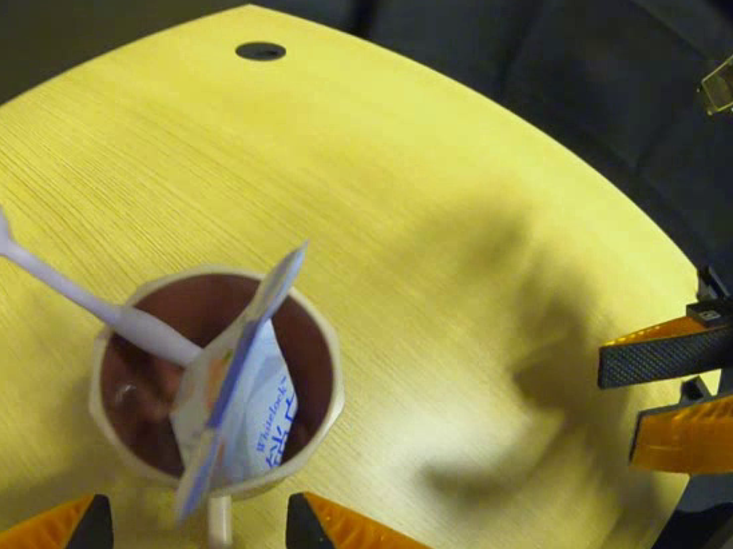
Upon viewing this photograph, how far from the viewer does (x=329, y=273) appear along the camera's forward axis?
0.264m

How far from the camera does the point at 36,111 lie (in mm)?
274

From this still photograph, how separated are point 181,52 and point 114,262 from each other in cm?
29.0

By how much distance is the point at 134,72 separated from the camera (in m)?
0.327

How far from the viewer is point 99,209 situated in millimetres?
241

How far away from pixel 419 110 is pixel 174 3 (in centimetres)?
28.3

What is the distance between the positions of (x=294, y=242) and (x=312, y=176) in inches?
2.62

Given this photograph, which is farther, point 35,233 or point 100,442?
point 35,233

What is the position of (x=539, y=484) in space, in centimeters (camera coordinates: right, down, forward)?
(13.0, 14.4, 23.8)

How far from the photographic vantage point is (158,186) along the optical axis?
0.262 metres

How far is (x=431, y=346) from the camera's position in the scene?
25.9 centimetres

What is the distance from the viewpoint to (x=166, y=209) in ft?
0.836

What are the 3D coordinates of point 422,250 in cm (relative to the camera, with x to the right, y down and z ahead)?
(3.9, -1.9, 29.4)

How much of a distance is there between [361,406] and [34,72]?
41.8cm

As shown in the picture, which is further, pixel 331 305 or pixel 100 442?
pixel 331 305

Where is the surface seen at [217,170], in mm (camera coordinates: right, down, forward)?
(-100, -86, 283)

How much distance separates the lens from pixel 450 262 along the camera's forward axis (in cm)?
29.7

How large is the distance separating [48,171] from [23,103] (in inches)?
4.99

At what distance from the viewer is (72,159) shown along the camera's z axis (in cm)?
25.6

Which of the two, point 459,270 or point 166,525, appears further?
point 459,270

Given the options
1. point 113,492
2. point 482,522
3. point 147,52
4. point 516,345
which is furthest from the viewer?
point 147,52

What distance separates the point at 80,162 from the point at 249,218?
0.142m

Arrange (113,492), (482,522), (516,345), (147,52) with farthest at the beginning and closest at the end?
(147,52) > (516,345) > (482,522) > (113,492)
